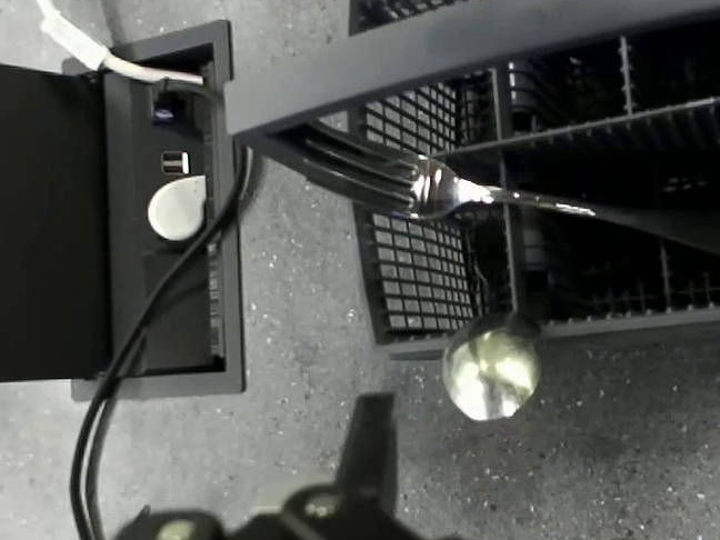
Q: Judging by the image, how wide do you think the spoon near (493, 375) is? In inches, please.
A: I'd estimate 1.4 inches.
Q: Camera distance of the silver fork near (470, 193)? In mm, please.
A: The silver fork near (470, 193) sits about 311 millimetres away.
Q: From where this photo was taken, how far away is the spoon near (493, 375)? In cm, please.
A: It's 28.5 centimetres away.
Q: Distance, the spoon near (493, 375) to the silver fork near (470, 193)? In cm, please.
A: About 7.3 centimetres apart.
